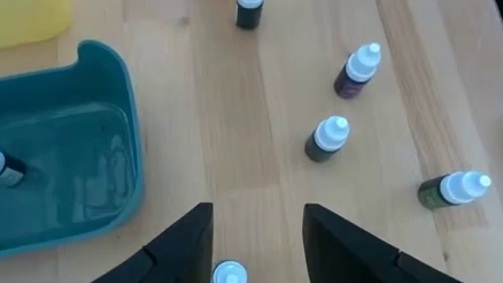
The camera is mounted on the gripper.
1. will need to grip the bottle located at (457,186), how wide is it
Give it in millimeters. Reply in plain English.
Somewhere near 18 mm.
2. How far away from the viewer does the bottle located at (457,186) sit? Give it in millimeters. Reply in plain English.
It's 204 mm away.
